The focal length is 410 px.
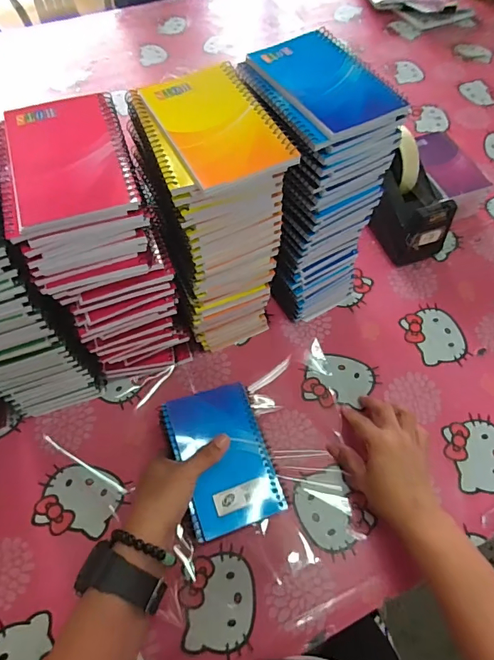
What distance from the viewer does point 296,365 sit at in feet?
1.693

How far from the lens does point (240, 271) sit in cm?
41.8

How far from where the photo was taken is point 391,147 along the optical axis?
1.227ft

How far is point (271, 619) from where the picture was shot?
39.2 centimetres

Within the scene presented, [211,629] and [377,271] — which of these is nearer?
[211,629]

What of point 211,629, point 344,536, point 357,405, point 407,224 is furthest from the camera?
point 407,224

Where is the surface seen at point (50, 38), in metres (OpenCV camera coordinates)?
(-0.431, -0.639, 0.911)

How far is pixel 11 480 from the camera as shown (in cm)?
45.1

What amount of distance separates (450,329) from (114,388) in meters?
0.436

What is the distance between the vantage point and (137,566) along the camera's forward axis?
12.47 inches

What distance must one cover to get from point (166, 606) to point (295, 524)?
146 millimetres

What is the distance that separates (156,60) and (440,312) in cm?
74.8

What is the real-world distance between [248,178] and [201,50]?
717mm

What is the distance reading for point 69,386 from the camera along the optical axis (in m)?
0.461

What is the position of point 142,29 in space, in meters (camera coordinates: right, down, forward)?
(-0.229, -0.660, 0.911)

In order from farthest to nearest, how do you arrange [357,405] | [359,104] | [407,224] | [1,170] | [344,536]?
[407,224]
[357,405]
[344,536]
[359,104]
[1,170]

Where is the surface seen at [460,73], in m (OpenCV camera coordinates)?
(0.432, -0.516, 0.835)

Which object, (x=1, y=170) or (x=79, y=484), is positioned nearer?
(x=1, y=170)

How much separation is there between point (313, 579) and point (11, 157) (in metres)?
0.456

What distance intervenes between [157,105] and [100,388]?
316mm

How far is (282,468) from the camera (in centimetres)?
45.9

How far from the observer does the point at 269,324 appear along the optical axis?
0.549 m

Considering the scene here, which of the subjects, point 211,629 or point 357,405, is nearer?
point 211,629
